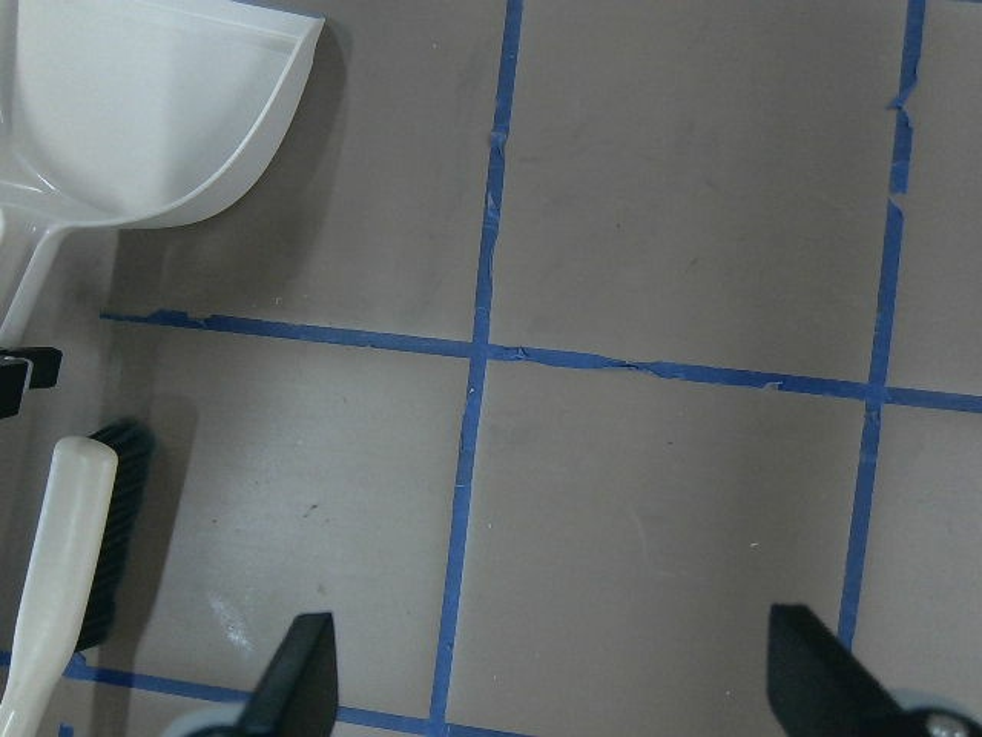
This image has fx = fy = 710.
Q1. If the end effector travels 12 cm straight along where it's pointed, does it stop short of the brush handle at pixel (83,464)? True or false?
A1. True

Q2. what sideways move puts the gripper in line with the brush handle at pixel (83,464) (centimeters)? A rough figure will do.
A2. 25 cm left to line up with the brush handle at pixel (83,464).

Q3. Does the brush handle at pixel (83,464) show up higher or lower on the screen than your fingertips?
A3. The brush handle at pixel (83,464) is higher in the shot.

